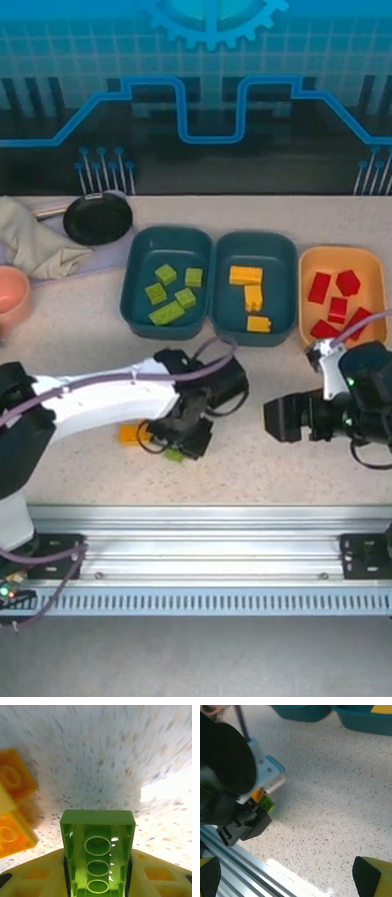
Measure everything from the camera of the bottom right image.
Operator: In the left-right direction, how far is the teal tubs at pixel 373,723 from the fingers?
Options: left by 0.133m | right by 0.133m
Robot: right by 0.133m
Operator: Along the gripper's forward direction, how far do the fingertips have left to the teal tubs at pixel 373,723?
Options: 0.201m | 0.098m | 0.854m | 0.414m
Robot: 0.201m
Operator: Would the tool's pointing direction hit within 0.04m of the green brick at pixel 267,803?
Options: Yes | No
Robot: No
Operator: Along the approach direction, how far must the gripper still advance to reach the green brick at pixel 267,803?
Options: 0.096m | 0.193m
Robot: 0.193m
